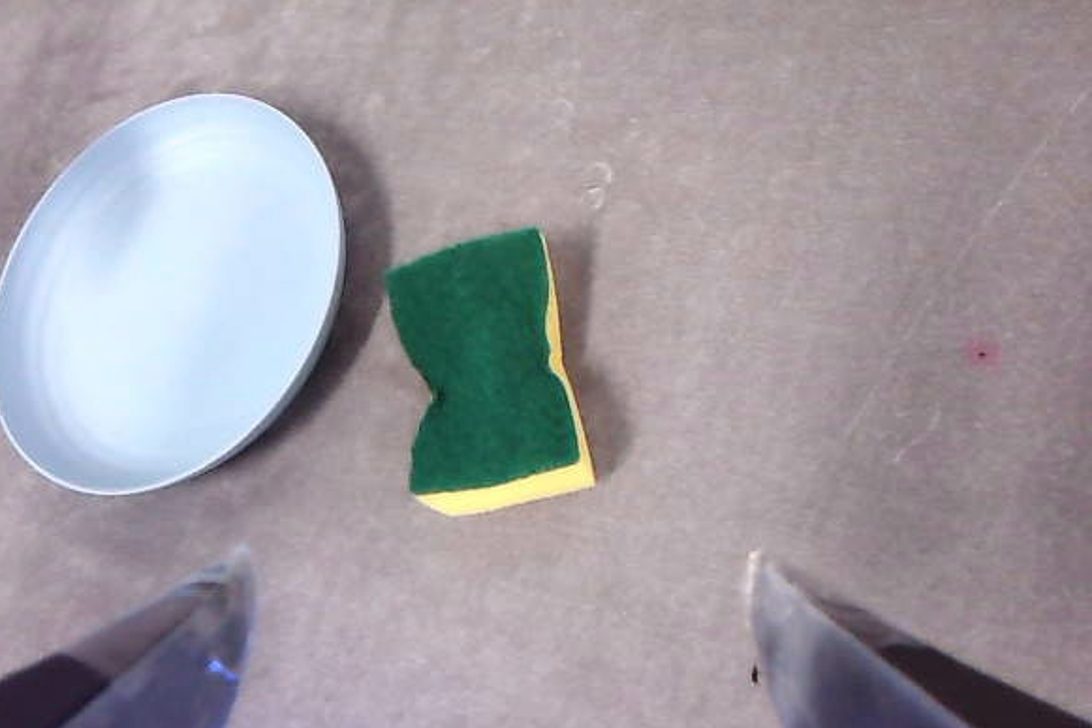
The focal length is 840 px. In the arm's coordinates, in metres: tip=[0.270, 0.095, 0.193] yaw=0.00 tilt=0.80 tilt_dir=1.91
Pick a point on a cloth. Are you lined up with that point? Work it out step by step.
Cloth: pixel (487, 367)
Spot straight below the gripper: (670, 670)
Offset right in the image: about -0.056 m
Offset up in the image: about 0.107 m
Image right, in the arm's axes = (cos(yaw), sin(yaw)) = (cos(0.00), sin(0.00)) = (1.000, 0.000)
Image up, in the arm's axes = (-sin(yaw), cos(yaw)) = (0.000, 1.000)
Move = offset right * image right + offset up * image up = -0.056 * (1.000, 0.000) + 0.107 * (0.000, 1.000) = (-0.056, 0.107) m
New position = tip + move = (0.270, 0.095) + (-0.056, 0.107) = (0.214, 0.202) m
Distance to move = sqrt((-0.056)^2 + 0.107^2) = 0.121 m
Lined up (within 0.02 m)? 0.121 >= 0.02, so no
